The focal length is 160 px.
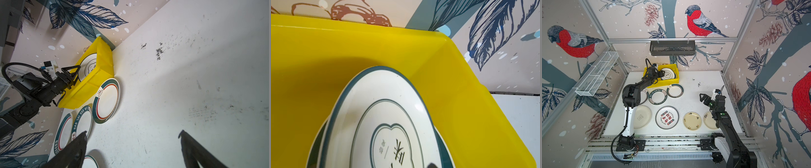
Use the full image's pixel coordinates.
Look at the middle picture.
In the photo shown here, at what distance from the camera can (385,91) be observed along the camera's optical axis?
0.14 metres

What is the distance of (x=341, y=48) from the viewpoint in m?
0.15

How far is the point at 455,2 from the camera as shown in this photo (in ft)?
0.67

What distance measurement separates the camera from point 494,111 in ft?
0.68

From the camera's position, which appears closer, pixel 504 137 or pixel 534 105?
pixel 504 137

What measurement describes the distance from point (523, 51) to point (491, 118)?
0.23 m

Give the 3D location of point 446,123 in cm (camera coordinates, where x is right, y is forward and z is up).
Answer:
(5.2, 24.4, -5.1)

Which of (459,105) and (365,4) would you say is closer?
(365,4)

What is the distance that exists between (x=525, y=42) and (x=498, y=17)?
12.5 centimetres

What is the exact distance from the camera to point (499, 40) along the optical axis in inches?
12.13

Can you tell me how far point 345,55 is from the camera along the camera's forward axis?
0.16m

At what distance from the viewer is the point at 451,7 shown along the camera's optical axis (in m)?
0.21

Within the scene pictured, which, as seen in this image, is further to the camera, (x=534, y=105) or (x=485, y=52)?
(x=534, y=105)

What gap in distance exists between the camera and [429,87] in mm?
258

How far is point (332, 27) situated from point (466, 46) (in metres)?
0.22

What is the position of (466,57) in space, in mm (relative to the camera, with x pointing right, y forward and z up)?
(102, 317, 44)

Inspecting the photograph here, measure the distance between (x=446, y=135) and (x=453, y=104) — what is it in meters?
0.04

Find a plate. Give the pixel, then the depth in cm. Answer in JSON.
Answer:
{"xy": [392, 112], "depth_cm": 14.6}
